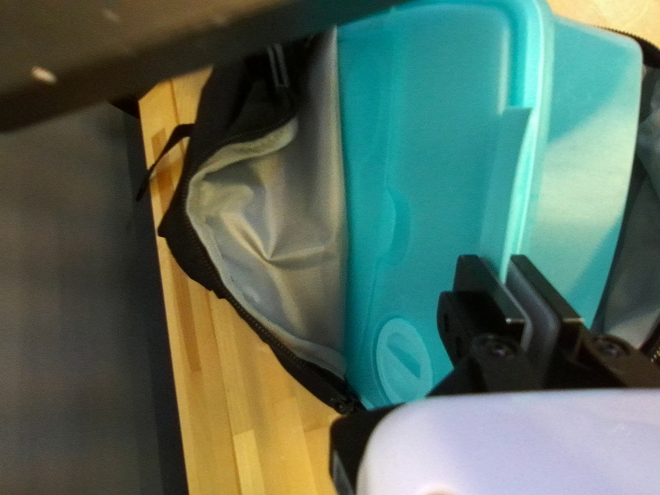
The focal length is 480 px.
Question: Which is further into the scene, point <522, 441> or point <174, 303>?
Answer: point <174, 303>

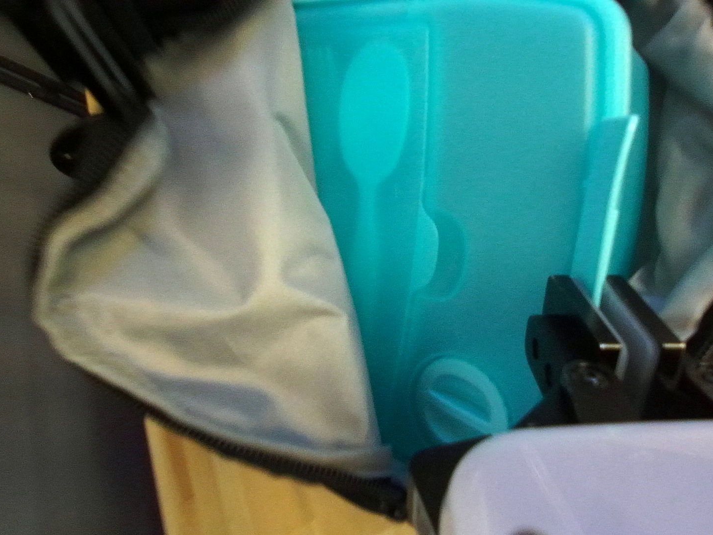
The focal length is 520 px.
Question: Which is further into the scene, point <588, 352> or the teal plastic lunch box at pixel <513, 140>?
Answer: the teal plastic lunch box at pixel <513, 140>

